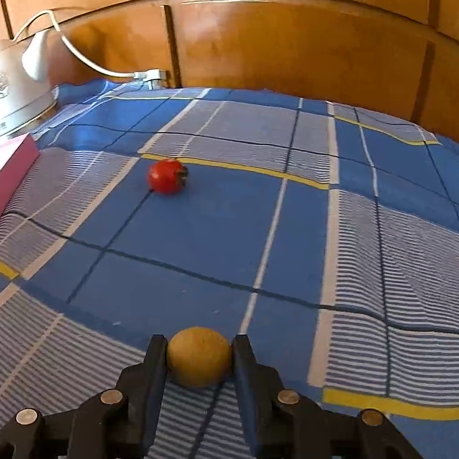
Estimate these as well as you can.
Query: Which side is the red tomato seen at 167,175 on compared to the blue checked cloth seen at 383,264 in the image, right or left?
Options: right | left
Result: left
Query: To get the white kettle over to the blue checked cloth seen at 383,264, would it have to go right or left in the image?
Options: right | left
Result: right
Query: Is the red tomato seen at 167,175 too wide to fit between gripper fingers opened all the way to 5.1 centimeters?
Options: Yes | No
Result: No
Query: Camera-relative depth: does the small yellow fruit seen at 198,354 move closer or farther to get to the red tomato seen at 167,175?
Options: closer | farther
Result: farther
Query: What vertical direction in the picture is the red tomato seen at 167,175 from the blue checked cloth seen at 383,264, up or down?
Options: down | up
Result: up
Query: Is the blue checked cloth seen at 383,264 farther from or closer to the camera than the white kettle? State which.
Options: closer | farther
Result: closer
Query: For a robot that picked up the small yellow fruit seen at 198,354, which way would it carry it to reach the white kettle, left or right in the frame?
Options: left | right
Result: left
